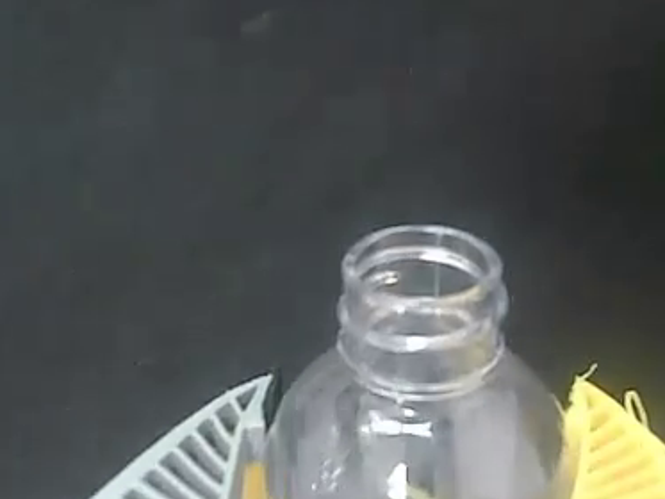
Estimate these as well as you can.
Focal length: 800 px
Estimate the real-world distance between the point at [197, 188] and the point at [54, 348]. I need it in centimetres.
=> 6.2 cm.
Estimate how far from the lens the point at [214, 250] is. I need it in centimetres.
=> 22.0 cm.
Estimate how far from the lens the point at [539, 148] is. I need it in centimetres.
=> 20.2 cm.
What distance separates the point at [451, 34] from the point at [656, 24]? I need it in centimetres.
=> 4.9 cm.
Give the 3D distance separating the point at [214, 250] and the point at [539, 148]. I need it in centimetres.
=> 8.9 cm.
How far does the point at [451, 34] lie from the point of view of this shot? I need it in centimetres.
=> 20.2 cm.
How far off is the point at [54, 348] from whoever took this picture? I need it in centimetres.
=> 23.1 cm.
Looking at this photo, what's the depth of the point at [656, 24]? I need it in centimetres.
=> 19.1 cm.
